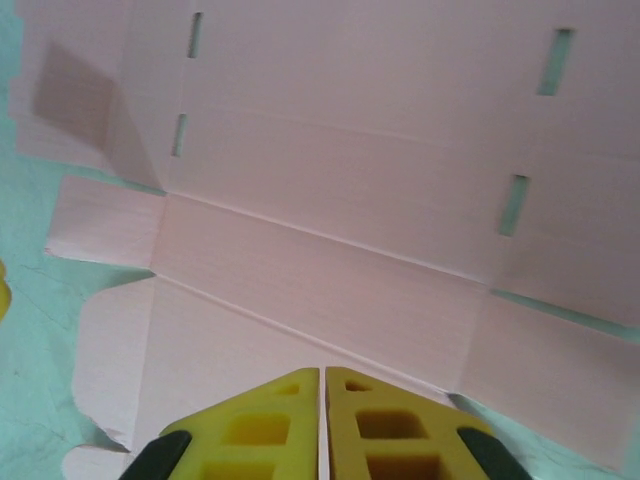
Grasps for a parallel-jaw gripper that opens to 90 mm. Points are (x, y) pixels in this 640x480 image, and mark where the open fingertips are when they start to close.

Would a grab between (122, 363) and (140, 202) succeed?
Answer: No

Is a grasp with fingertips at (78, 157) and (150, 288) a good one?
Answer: No

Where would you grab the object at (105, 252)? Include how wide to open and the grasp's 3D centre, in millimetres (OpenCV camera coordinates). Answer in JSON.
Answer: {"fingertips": [[104, 274], [124, 161]], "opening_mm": 58, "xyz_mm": [-99, -11, 192]}

